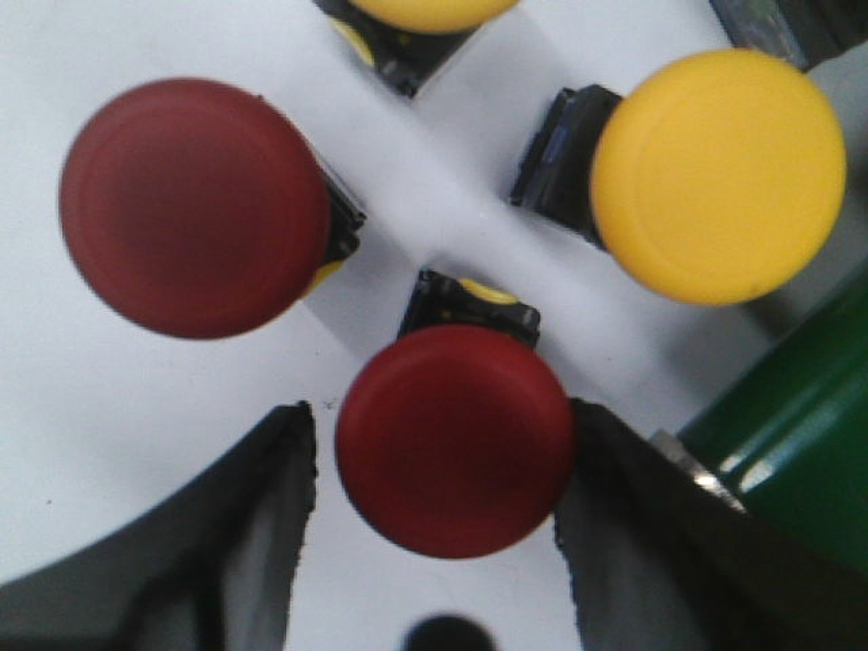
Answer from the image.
A gripper closing on the red button at column 453, row 440 needs an opening of about 3.8 cm.
The yellow button at column 716, row 174 is roughly 3.8 cm across.
In camera coordinates, the yellow button at column 716, row 174 has a depth of 10.0 cm.
The camera sees the red button at column 453, row 440 at a depth of 10.5 cm.
